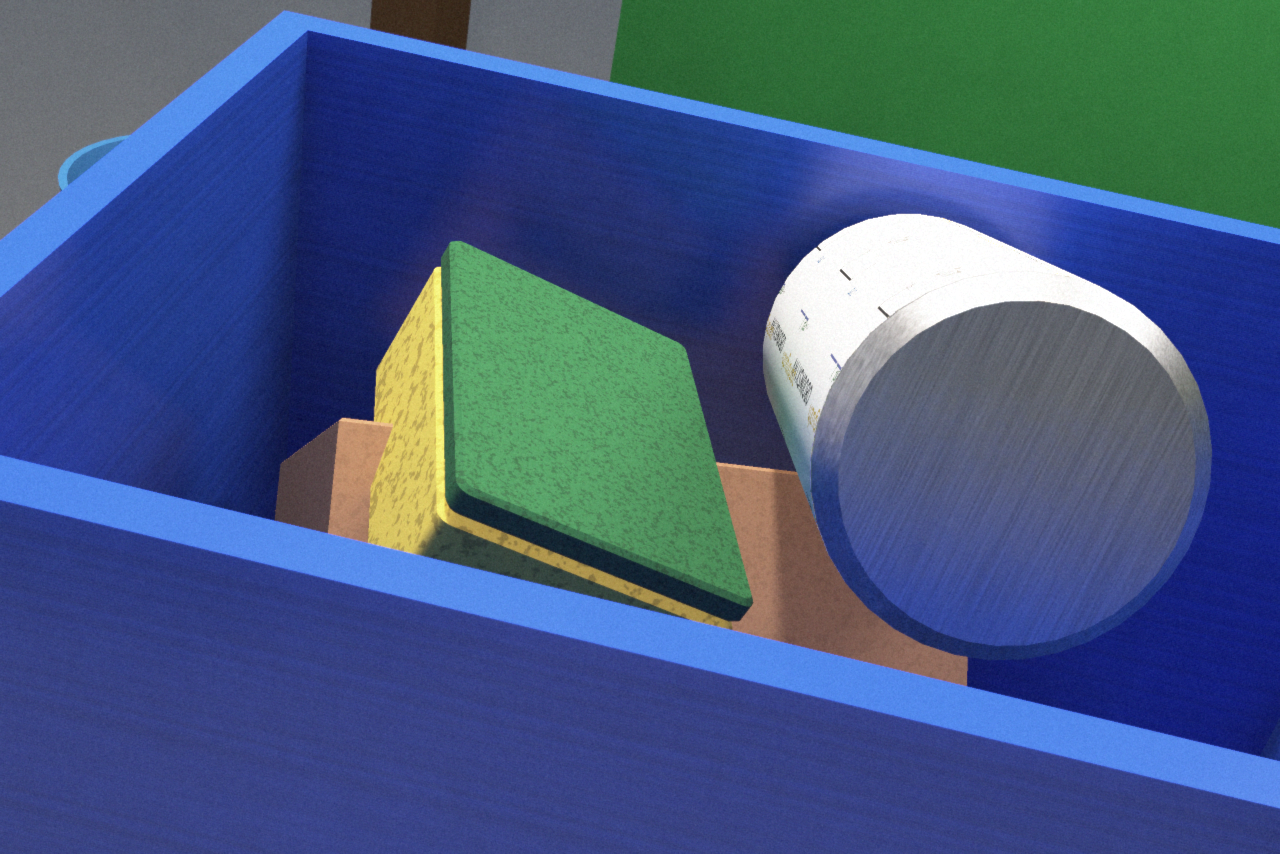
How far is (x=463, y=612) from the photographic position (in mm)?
208

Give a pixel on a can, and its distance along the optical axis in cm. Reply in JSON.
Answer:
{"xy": [984, 437], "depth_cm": 25.4}

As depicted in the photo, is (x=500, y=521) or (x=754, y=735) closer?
(x=754, y=735)

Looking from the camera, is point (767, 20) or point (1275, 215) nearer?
point (1275, 215)

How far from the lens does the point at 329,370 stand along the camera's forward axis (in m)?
0.42

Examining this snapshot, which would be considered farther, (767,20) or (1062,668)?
(767,20)

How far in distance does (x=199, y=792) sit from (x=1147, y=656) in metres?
0.28

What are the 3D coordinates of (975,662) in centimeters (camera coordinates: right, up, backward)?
(9.3, -6.5, -43.6)

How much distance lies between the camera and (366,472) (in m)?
0.32

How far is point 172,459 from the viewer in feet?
1.15

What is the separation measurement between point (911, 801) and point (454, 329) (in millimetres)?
138

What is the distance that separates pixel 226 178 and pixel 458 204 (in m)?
0.07

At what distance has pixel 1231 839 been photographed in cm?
20.5

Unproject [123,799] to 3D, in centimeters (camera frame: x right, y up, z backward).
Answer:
(-7.8, -5.6, -23.8)

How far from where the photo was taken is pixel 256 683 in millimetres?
221

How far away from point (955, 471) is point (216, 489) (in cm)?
20.2

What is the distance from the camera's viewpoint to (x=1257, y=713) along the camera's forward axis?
1.406 feet

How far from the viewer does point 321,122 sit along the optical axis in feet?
1.26
